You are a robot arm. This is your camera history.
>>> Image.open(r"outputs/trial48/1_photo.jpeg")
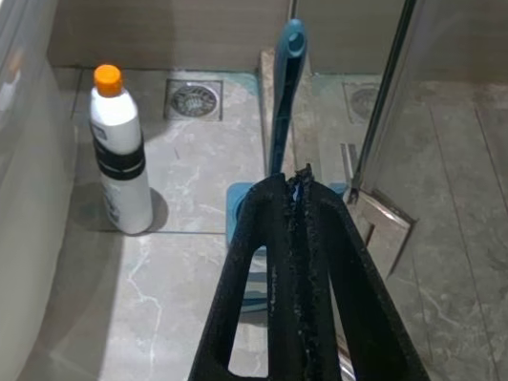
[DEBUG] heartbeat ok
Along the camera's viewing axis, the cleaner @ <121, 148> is 76.1 centimetres out.
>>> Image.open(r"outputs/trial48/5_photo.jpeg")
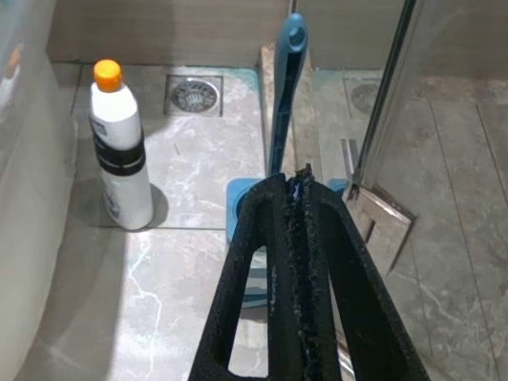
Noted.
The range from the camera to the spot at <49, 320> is 79.4 centimetres.
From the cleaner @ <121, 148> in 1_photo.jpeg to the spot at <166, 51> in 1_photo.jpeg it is 38.3 centimetres.
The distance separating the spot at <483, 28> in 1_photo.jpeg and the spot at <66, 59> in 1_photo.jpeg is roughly 86.1 centimetres.
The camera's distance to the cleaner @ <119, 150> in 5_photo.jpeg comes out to 76.6 centimetres.
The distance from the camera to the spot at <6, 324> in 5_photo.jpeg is 67.0 centimetres.
